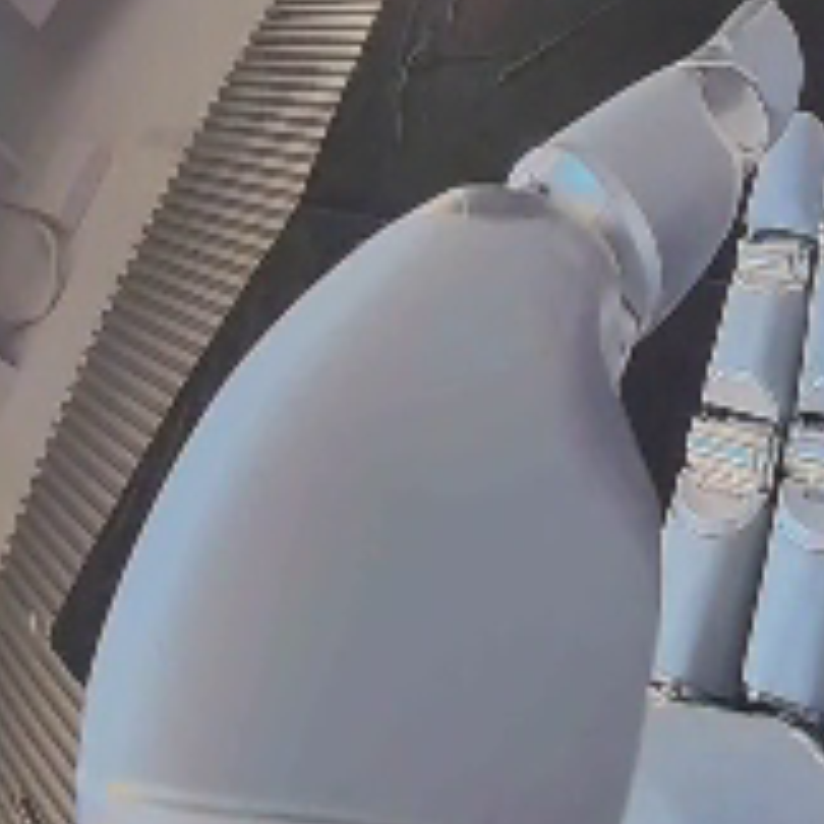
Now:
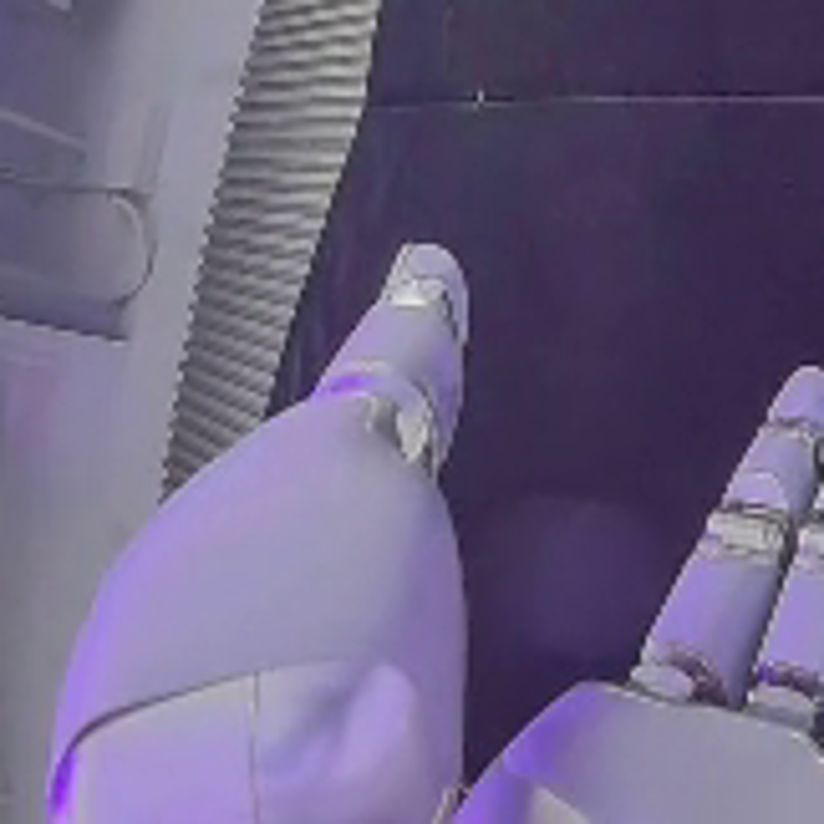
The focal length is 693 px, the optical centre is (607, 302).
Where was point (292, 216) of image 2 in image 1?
[206, 288]
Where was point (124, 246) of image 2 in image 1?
[35, 272]
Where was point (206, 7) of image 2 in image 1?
[168, 74]
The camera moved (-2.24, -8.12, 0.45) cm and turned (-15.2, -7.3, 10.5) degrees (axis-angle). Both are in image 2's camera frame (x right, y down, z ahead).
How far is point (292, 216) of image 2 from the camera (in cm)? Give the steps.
Same point in image 1: (206, 288)
Lens distortion: too large to triangulate
Depth: about 120.0 cm
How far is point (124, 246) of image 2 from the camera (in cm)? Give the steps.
Same point in image 1: (35, 272)
Lens distortion: too large to triangulate
Depth: about 144.3 cm
